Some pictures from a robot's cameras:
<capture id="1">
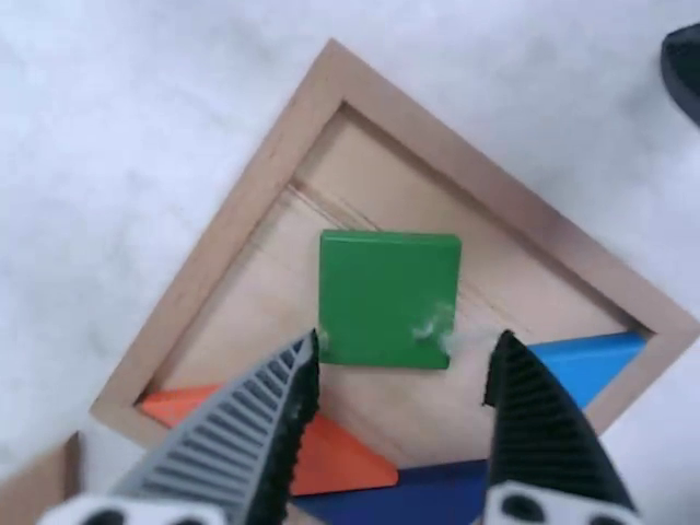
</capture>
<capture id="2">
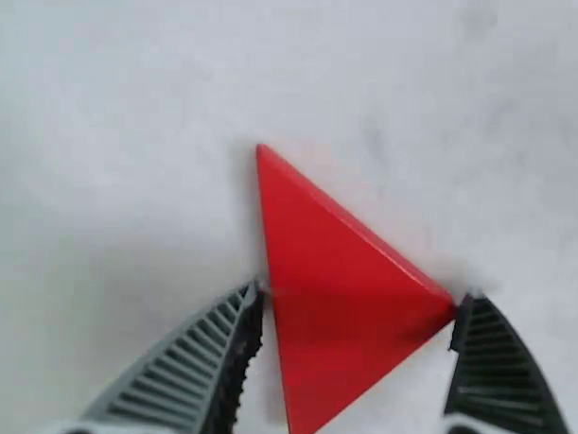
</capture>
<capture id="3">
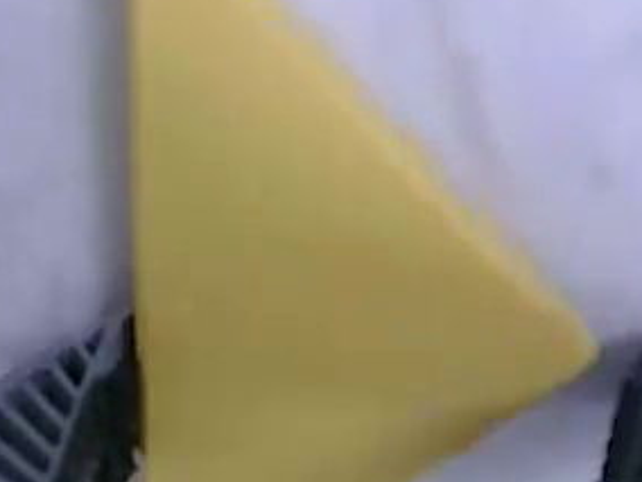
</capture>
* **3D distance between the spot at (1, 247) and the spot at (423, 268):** 48 mm
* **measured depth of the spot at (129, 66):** 102 mm
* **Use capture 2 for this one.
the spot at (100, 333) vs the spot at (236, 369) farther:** The spot at (100, 333)
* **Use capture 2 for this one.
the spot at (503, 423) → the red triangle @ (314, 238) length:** 58 mm
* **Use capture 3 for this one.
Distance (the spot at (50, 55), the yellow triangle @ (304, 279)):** 36 mm
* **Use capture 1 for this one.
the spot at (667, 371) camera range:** 144 mm
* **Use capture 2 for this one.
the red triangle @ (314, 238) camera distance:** 114 mm
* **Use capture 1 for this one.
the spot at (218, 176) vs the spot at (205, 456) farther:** The spot at (218, 176)
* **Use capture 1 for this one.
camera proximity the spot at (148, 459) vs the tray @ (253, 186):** The spot at (148, 459)
